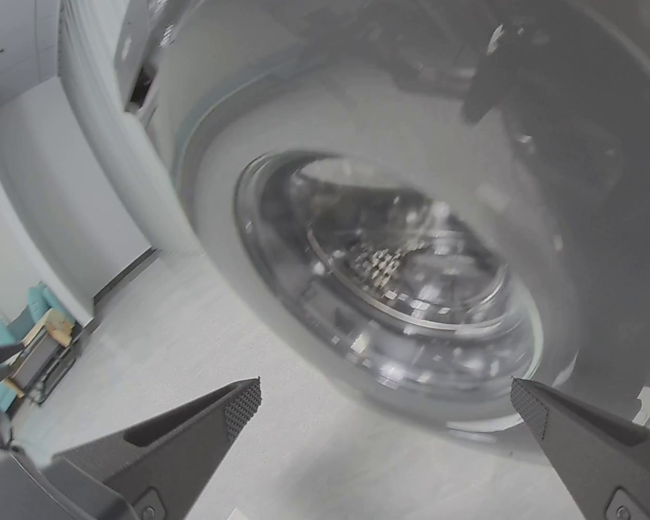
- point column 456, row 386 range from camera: 10.9 inches
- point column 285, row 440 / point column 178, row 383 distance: 25.9 inches
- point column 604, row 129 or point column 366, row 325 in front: point column 604, row 129
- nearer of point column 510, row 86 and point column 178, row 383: point column 510, row 86
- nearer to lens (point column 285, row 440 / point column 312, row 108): point column 312, row 108
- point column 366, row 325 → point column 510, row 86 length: 13.8 inches
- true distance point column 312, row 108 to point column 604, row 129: 6.1 inches
